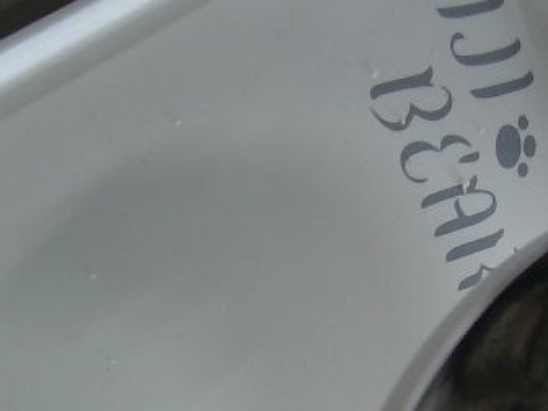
1. Would you say the spot at <296, 147> sits under 500 mm away from the camera? Write 1 for yes and 0 for no.
1
2. Estimate the real-world distance between the spot at <56, 132> and the spot at <477, 333>.
116 mm
3. which one closer to camera, the spot at <145, 124> or the spot at <477, 333>?
The spot at <477, 333>
4. The spot at <145, 124> is how far from the spot at <26, 250>?
47 mm
5. Say the depth of the spot at <455, 155>.
261 mm
